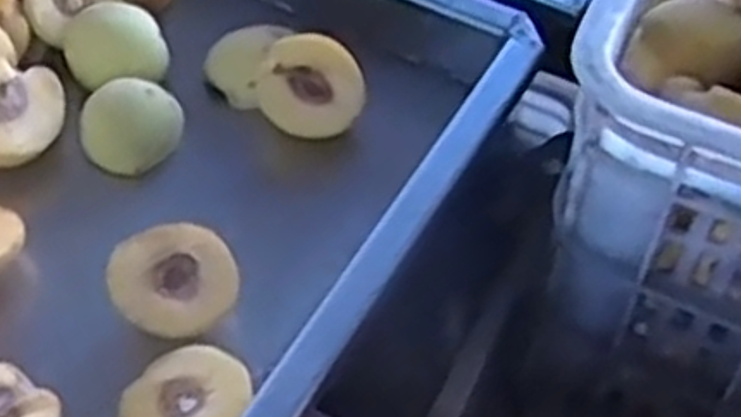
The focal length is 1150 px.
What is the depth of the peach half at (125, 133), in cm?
67.6
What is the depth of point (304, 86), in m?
0.674
